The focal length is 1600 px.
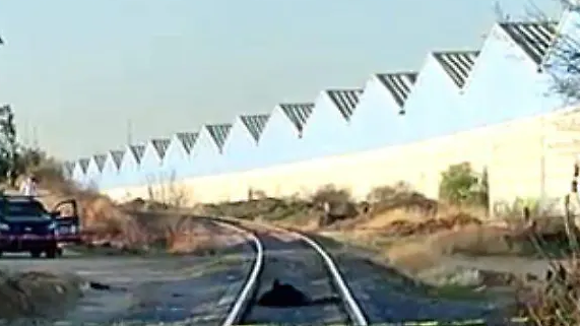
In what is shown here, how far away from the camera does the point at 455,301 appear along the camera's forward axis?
89.4 feet

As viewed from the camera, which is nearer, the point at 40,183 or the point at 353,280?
the point at 353,280

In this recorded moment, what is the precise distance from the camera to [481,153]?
6360 centimetres

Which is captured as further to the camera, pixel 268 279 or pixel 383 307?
pixel 268 279

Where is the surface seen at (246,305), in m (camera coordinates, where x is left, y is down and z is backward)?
(0.67, 2.18, -24.47)

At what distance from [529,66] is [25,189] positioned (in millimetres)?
18193

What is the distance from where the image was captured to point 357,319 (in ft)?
69.7

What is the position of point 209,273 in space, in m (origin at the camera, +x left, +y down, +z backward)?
(1.80, 2.48, -35.73)

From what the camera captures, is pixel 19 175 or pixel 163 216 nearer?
pixel 19 175

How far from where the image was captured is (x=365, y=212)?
7122cm

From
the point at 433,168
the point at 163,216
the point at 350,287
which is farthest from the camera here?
the point at 433,168

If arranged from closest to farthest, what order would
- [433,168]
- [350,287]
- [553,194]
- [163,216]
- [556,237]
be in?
1. [556,237]
2. [350,287]
3. [553,194]
4. [163,216]
5. [433,168]

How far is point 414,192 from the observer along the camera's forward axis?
72643mm

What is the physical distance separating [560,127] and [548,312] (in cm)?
3501

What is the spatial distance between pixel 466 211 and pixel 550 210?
56.3 feet

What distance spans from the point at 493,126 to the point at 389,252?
51.8 ft

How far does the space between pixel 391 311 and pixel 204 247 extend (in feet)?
84.9

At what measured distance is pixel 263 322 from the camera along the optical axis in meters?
21.6

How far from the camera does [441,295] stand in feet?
95.7

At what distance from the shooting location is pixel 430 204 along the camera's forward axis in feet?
218

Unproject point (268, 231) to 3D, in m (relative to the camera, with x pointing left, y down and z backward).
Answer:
(0.82, 2.63, -61.76)

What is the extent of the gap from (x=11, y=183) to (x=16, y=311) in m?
4.14

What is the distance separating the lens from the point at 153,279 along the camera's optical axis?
35411 mm
